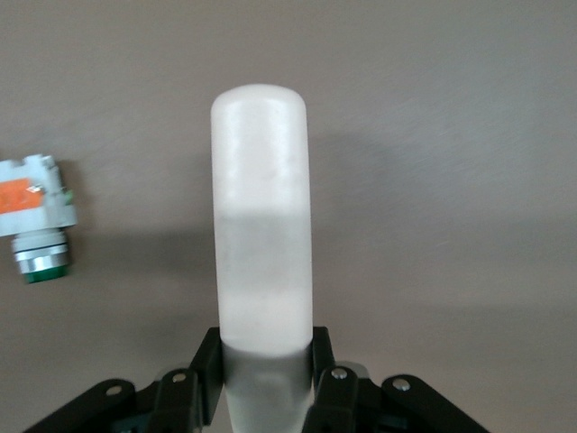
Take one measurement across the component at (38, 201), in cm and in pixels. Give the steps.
Actual size ≈ 8.6 cm
Endpoints: (38, 154), (38, 281)
Size in the image = 281 - 154 = 127 px
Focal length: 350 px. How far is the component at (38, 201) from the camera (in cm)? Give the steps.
Depth = focal length · actual size / size in the image = 350 · 8.6 / 127 = 23.7 cm
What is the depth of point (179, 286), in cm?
24.5
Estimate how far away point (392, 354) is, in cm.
23.8
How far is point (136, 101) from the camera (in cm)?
23.8
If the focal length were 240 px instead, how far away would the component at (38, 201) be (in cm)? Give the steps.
Depth = focal length · actual size / size in the image = 240 · 8.6 / 127 = 16.3 cm
